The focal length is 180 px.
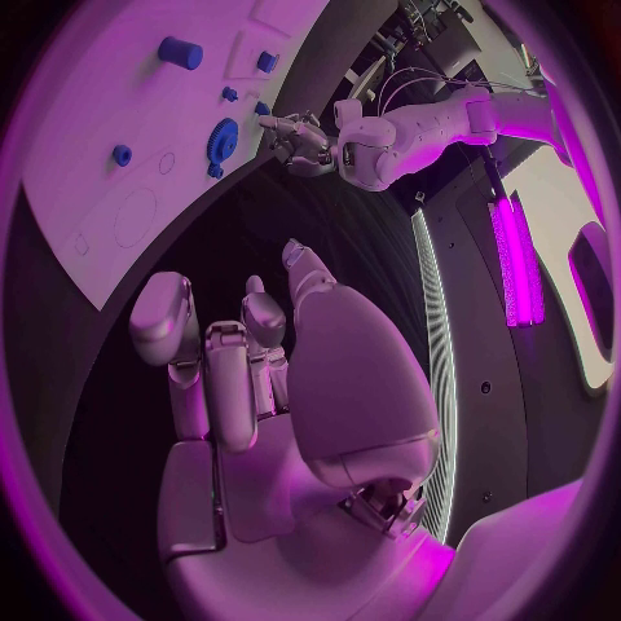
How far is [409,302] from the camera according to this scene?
1.270 m

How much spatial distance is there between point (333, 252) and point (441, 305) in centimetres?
119.8

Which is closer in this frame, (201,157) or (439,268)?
(201,157)

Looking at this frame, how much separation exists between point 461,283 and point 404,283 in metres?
0.600

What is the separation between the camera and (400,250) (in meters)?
1.550

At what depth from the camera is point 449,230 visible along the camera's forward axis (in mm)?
1576

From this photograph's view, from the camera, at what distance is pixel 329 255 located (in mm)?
853

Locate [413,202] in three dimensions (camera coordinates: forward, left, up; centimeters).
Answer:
(222.7, -169.1, 135.8)

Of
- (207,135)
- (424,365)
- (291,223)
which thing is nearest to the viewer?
(207,135)

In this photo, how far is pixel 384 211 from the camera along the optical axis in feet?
5.620

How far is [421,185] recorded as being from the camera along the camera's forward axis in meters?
2.095

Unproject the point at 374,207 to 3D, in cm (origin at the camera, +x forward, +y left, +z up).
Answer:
(156.1, -69.7, 83.2)

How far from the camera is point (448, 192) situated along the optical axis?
1.851 m

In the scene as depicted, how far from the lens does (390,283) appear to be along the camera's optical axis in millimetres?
1164

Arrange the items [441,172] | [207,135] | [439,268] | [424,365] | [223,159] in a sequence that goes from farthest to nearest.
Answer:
[441,172] → [439,268] → [424,365] → [223,159] → [207,135]

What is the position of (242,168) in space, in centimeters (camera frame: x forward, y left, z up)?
(34.0, 14.6, 26.5)

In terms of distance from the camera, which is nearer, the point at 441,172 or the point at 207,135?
the point at 207,135

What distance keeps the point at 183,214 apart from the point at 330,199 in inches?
41.24

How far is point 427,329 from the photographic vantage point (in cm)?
133.1

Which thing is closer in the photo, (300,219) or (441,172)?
(300,219)

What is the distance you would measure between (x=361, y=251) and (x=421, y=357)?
2.492ft

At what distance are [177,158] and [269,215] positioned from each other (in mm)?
579

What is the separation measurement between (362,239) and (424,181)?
210.4cm
